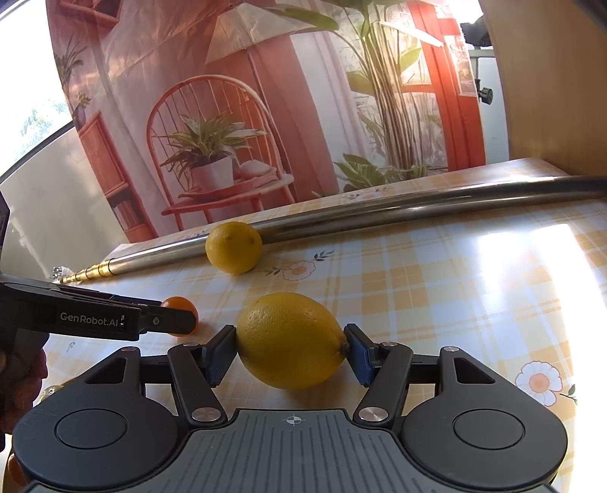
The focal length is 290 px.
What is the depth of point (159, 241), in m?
0.509
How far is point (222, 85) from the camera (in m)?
0.594
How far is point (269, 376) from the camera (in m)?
0.122
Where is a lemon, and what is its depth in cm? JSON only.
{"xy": [290, 339], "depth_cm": 11.8}
